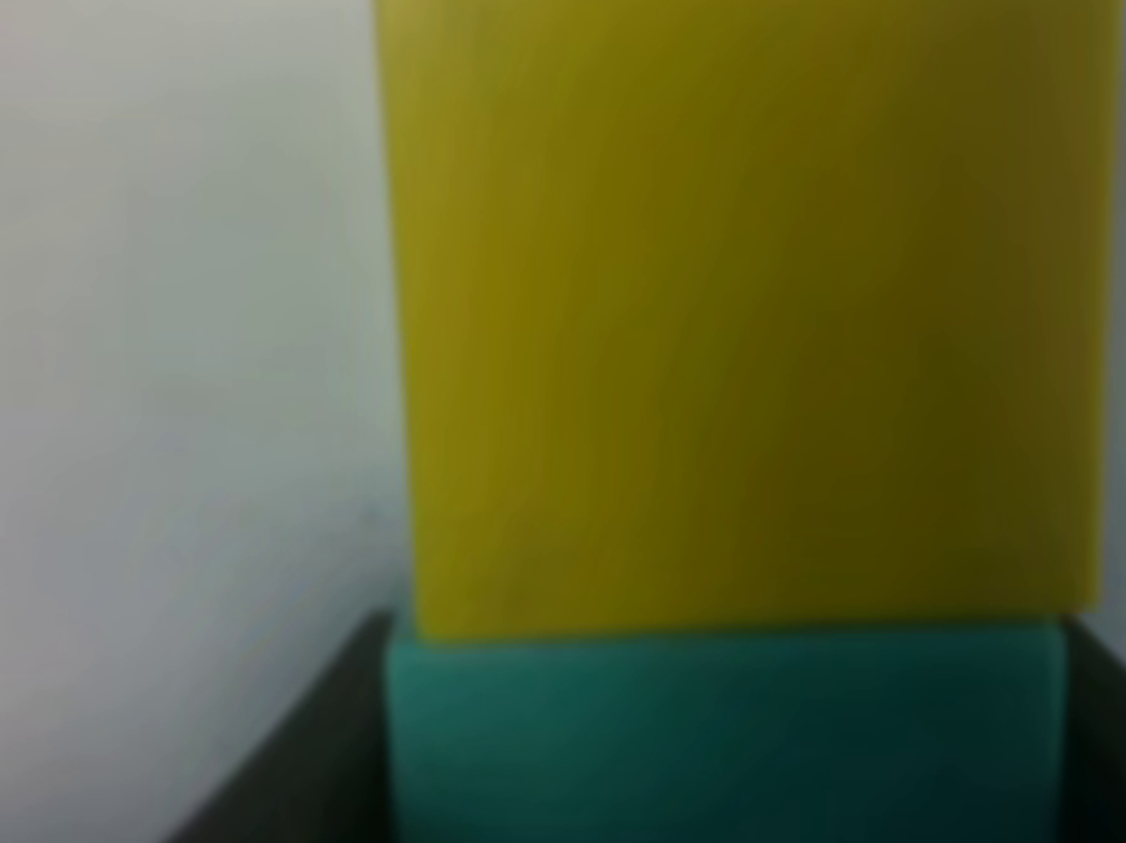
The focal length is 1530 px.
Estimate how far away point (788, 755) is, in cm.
10.2
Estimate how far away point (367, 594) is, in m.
0.13
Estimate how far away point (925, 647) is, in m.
0.10
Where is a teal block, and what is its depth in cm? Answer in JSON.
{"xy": [720, 730], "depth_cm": 10.1}
